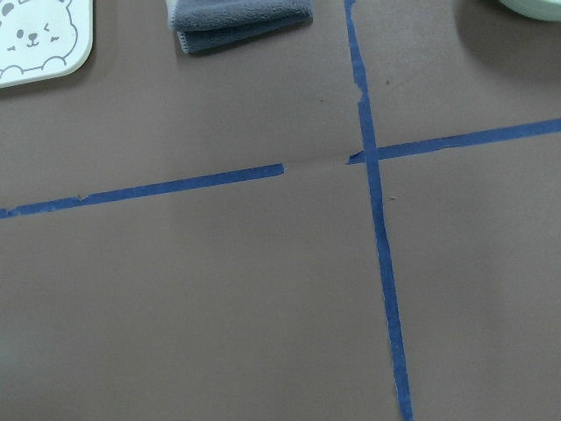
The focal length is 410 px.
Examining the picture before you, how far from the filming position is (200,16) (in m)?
0.34

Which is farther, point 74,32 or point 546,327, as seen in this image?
point 74,32

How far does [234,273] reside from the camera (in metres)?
0.34

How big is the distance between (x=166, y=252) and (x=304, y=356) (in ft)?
0.48

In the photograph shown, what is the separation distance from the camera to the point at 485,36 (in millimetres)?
320

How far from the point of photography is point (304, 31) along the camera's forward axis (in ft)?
1.15

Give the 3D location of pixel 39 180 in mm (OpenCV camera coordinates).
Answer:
(-233, -28, 389)

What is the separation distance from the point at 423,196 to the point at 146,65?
0.28 m

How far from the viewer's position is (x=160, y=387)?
342 mm

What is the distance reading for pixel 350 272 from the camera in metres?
0.32

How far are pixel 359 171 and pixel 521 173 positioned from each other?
11.9cm

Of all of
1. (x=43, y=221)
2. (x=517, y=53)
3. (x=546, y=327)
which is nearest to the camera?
(x=546, y=327)

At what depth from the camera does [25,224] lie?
0.39 metres

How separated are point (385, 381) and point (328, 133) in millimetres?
200

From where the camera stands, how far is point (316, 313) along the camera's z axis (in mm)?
323

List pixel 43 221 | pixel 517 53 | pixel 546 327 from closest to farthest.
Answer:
pixel 546 327
pixel 517 53
pixel 43 221

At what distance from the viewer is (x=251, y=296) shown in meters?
0.34

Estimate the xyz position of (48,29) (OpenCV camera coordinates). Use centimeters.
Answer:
(-23.3, -18.0, 40.3)

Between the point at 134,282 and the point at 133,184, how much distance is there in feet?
0.29

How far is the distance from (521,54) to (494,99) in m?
0.04

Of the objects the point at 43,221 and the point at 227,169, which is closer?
the point at 227,169

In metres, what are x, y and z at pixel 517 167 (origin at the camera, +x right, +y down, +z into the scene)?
(0.178, -0.031, 0.304)

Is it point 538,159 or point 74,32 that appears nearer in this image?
point 538,159
